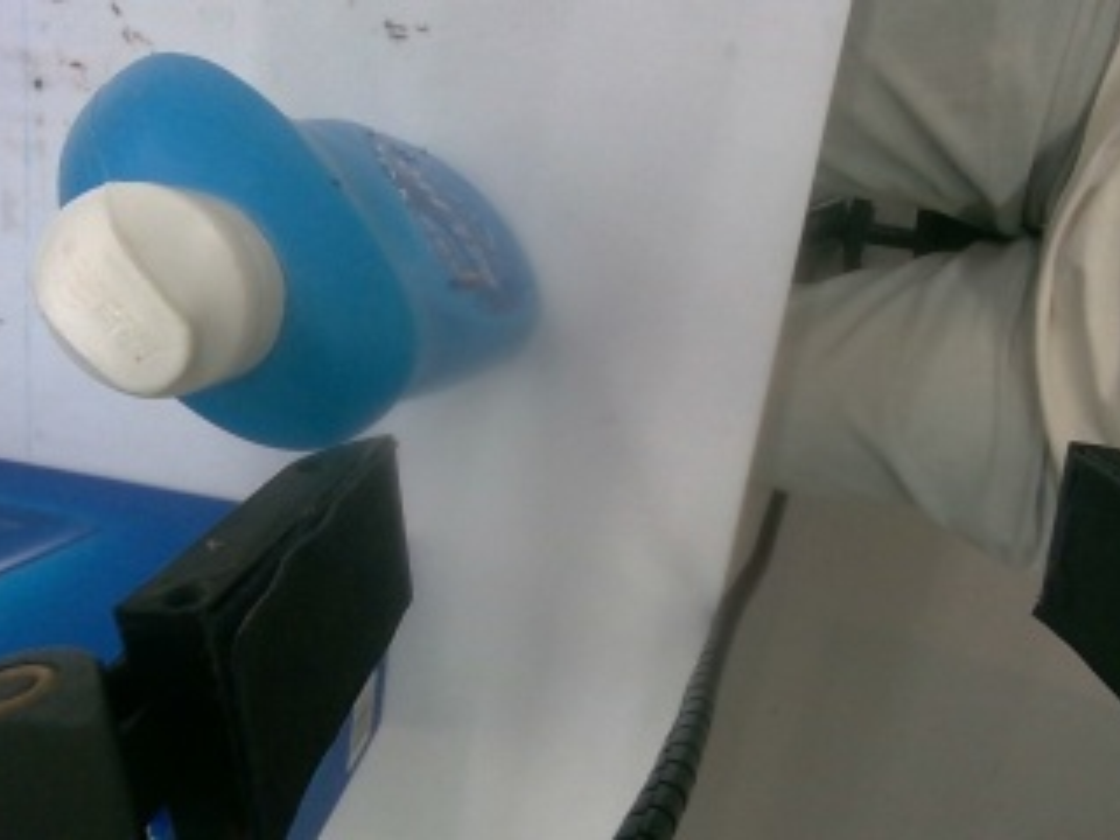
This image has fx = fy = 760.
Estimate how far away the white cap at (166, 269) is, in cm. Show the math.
True span ≈ 3.1 cm
Edges: (126, 389), (192, 193)
Span in the image = √((192 − 126)² + (389 − 193)²) = 207 px
Distance = focal length × true span / span in the image = 760 × 3.1 / 207 = 11.4 cm
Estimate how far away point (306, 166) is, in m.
0.141
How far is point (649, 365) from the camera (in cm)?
30.7
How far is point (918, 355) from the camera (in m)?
0.431
